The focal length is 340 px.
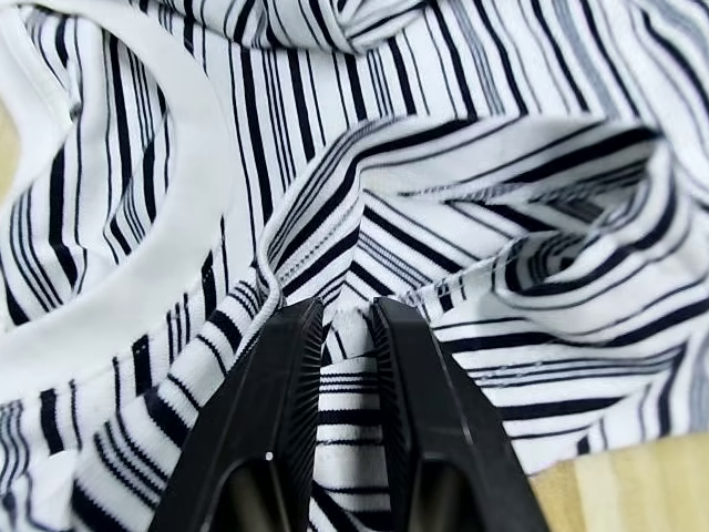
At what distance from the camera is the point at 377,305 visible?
0.095 meters

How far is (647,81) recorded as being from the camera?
4.44 inches

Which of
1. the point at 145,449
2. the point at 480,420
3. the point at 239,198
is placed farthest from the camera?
the point at 239,198

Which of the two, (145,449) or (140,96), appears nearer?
(145,449)

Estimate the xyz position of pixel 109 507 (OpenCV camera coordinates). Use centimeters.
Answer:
(-5.5, 5.0, 7.5)

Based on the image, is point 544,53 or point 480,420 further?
point 544,53

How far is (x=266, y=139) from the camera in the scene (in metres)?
0.120

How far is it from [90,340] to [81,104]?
0.091 metres

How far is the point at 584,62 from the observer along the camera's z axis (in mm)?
116

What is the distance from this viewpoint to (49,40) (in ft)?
0.437

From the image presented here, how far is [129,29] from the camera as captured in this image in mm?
131

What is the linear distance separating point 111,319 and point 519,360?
0.118 m

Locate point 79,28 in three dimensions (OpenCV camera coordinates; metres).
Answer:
(-0.110, -0.104, 0.132)

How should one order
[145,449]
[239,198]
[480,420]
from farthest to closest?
[239,198]
[145,449]
[480,420]

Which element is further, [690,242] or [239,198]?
[239,198]

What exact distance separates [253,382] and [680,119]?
0.151 metres

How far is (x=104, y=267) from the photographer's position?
11.0 cm

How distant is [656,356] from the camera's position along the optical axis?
0.275ft

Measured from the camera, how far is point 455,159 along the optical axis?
105 mm

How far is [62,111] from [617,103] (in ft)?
0.646

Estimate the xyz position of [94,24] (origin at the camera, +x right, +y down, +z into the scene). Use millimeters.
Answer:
(-103, -104, 132)

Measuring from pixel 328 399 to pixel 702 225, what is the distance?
11.0cm

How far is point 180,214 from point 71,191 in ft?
0.140
